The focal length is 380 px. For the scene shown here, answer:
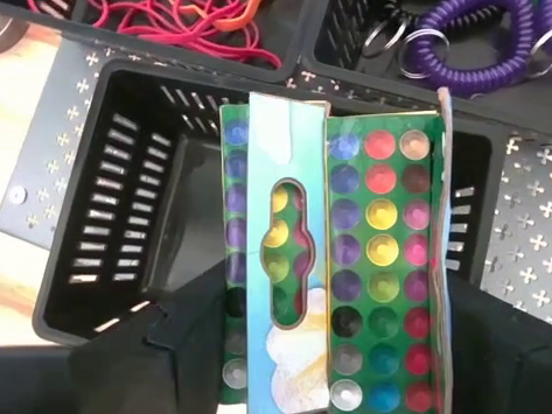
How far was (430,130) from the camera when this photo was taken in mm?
81

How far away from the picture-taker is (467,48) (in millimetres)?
178

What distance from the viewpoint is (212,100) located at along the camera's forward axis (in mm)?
157

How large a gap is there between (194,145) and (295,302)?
0.437ft

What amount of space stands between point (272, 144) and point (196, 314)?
3.8 cm

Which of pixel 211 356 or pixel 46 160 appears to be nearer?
pixel 211 356

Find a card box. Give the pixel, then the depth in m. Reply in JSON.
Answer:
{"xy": [330, 230], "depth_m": 0.083}

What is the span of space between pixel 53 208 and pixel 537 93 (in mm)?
254

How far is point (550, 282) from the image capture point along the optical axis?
0.163m

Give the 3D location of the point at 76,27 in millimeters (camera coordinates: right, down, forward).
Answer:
(-82, -74, 159)

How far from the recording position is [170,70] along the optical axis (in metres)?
0.148

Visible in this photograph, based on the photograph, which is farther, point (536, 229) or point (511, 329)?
point (536, 229)

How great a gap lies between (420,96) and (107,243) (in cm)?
13.3

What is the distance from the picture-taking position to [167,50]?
0.497ft

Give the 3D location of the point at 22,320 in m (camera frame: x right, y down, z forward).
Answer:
(-0.238, 0.106, 0.363)

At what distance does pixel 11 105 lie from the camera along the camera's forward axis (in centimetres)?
38.5

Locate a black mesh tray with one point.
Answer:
(98, 230)

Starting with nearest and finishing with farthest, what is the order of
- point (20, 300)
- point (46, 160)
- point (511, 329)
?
point (511, 329), point (46, 160), point (20, 300)

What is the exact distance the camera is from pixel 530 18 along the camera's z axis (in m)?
0.159
